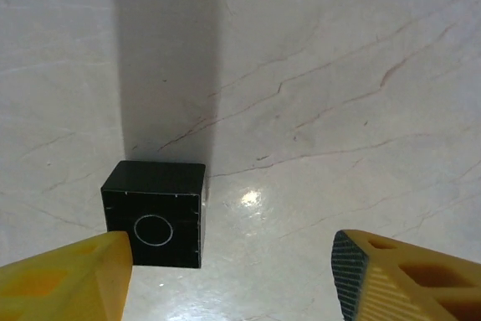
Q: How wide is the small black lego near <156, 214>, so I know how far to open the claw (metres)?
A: 0.032 metres
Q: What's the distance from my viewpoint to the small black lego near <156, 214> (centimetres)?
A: 10.7 centimetres
